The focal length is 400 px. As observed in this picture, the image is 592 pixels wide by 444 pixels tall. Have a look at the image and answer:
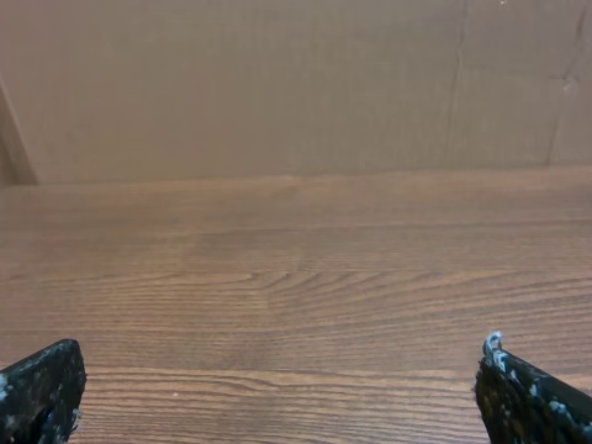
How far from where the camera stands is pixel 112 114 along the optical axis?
1.993 ft

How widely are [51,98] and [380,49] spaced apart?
1.626 ft

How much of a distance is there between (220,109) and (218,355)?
38.9 cm

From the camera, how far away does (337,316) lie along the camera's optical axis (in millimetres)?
349

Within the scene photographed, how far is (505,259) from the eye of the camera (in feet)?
1.313

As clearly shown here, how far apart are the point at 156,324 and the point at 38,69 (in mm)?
470

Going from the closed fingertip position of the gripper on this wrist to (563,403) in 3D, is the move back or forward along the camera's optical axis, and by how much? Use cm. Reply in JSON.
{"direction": "back", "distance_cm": 2.6}

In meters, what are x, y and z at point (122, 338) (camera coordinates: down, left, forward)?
(0.101, 0.151, 0.343)

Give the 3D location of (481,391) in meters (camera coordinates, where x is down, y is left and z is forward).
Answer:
(0.040, -0.044, 0.096)

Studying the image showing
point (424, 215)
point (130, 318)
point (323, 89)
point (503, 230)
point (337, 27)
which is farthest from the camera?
point (323, 89)

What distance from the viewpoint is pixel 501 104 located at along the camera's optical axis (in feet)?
1.830

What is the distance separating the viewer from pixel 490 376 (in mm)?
92

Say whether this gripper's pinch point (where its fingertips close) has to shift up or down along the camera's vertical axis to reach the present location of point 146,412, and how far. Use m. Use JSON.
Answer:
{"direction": "down", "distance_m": 0.101}

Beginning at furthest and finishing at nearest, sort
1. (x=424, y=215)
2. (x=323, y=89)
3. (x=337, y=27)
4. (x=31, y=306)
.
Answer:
(x=323, y=89)
(x=337, y=27)
(x=424, y=215)
(x=31, y=306)

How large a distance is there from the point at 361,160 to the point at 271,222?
19.6 centimetres

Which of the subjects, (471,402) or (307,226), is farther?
(307,226)

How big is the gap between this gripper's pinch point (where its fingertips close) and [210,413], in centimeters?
21.3

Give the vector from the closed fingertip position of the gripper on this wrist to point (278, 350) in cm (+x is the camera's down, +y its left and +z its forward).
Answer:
(6.9, 1.1, 22.5)

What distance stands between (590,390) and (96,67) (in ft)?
2.192

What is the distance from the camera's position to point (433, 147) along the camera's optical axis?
1.950 feet

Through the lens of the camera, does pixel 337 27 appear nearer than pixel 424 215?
No

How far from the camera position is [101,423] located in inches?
10.78

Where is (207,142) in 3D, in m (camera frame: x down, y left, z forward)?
(-0.123, 0.137, 0.618)

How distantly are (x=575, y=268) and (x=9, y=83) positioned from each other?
779 millimetres

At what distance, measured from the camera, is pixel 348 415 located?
0.267 meters

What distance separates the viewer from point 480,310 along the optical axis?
1.126 feet

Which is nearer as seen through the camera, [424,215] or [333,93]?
[424,215]
